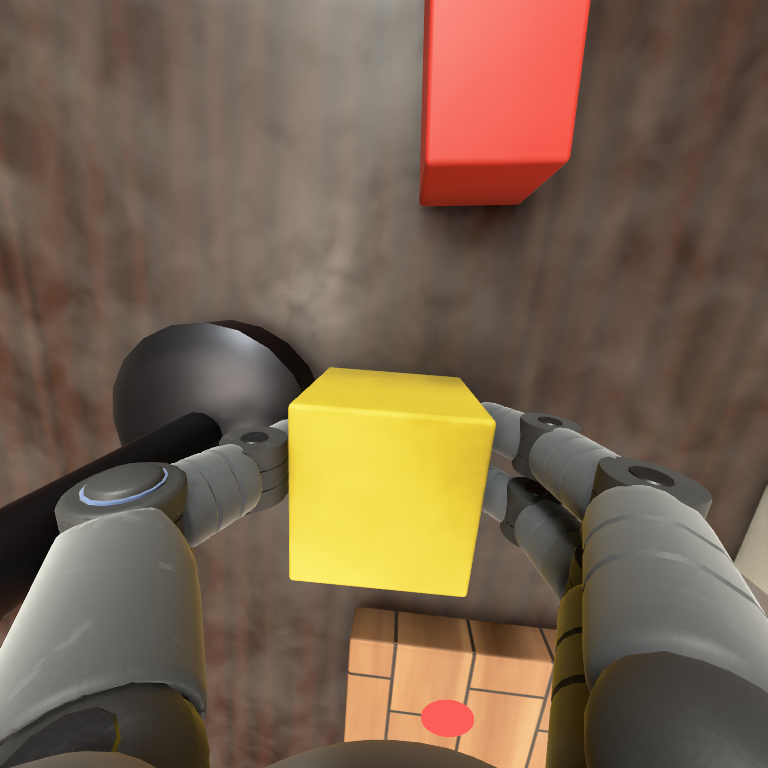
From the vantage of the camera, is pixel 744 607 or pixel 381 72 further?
pixel 381 72

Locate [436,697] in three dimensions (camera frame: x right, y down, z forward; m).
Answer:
(0.035, 0.209, 0.209)

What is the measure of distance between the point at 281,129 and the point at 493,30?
10.2 cm

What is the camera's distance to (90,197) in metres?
0.168

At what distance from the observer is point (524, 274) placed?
0.536ft

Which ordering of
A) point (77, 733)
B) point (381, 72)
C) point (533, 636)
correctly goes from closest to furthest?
1. point (77, 733)
2. point (381, 72)
3. point (533, 636)

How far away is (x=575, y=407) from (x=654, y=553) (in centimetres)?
14.0

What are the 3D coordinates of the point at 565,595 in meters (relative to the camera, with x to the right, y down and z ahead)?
(0.052, 0.060, 0.089)

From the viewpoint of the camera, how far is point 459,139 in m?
0.108

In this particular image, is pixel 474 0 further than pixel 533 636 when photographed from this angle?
No

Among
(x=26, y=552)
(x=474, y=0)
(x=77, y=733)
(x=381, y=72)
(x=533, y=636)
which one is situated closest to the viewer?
(x=77, y=733)

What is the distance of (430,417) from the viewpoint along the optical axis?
0.112m

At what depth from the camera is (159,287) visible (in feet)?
0.581

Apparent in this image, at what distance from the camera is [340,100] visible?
0.150 m

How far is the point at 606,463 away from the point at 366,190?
0.514ft

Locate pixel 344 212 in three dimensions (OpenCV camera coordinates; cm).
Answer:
(-2.0, -8.9, 16.2)

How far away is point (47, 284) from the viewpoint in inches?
7.12

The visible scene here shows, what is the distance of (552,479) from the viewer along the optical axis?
0.102m

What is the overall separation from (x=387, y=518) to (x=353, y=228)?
0.141 metres

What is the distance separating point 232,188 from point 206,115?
0.110ft

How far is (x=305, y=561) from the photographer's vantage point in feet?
0.427

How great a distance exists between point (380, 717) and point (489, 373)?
24.8cm

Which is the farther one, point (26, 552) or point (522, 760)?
point (522, 760)
